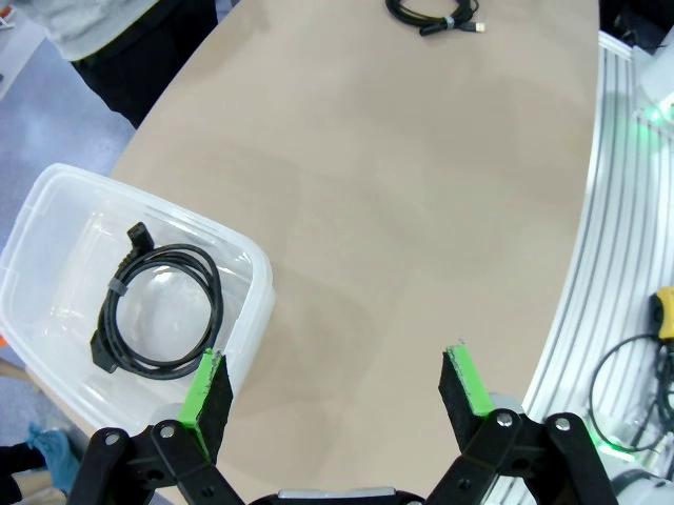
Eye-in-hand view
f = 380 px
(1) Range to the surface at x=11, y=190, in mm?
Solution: 1693 millimeters
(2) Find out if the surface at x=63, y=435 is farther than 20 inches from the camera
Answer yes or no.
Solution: Yes
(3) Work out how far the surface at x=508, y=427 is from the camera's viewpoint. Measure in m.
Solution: 0.090 meters
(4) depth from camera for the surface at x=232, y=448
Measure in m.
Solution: 0.366 meters
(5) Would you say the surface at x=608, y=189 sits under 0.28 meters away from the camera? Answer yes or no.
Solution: No
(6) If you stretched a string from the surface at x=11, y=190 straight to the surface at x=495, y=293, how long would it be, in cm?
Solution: 256.3 centimeters
